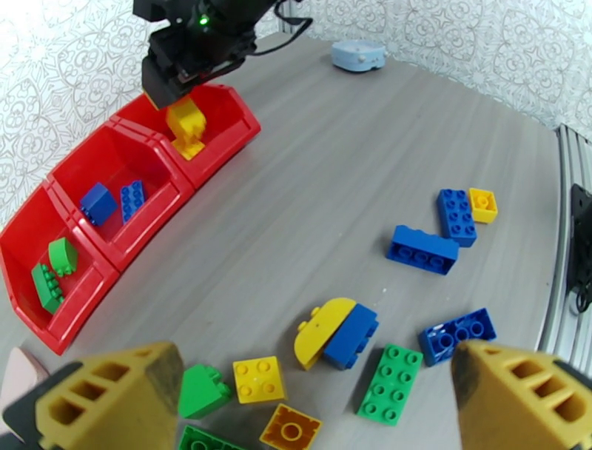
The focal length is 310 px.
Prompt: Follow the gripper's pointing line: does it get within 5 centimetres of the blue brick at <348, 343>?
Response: no

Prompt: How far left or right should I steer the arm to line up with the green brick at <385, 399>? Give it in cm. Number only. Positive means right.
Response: 5.3

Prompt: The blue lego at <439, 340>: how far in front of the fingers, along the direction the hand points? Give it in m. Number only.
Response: 0.089

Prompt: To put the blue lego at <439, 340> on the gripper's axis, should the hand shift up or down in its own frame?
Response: down

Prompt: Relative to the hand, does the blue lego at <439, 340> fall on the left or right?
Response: right

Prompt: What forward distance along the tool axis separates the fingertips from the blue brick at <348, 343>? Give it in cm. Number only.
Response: 8.7

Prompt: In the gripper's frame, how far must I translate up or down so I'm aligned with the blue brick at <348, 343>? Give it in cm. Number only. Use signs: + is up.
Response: -9.6

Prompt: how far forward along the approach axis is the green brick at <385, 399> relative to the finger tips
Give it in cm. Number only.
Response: 5.2

